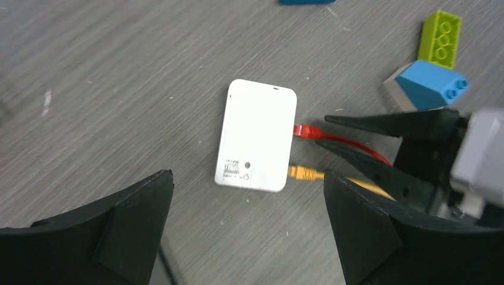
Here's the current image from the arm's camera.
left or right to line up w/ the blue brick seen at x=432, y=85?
Right.
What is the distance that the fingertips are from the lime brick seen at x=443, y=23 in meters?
Approximately 0.318 meters.
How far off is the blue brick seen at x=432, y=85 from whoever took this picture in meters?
The depth is 0.257 meters.
